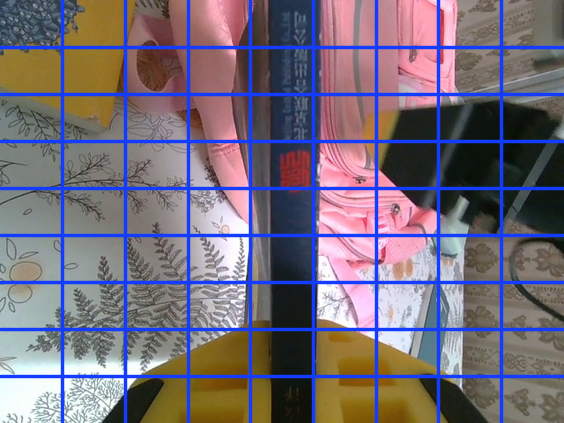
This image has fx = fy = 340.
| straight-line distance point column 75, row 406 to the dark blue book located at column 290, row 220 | 7.6 inches |
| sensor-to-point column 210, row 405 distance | 2.3 inches |
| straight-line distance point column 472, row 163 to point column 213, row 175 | 6.6 inches |
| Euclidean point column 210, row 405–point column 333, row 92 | 9.9 inches |
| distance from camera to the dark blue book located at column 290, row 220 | 2.2 inches |
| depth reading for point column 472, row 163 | 7.0 inches |
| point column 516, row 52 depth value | 27.8 inches |
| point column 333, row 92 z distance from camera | 10.6 inches |
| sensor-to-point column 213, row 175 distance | 10.0 inches |
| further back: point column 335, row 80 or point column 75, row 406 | Point column 335, row 80 |
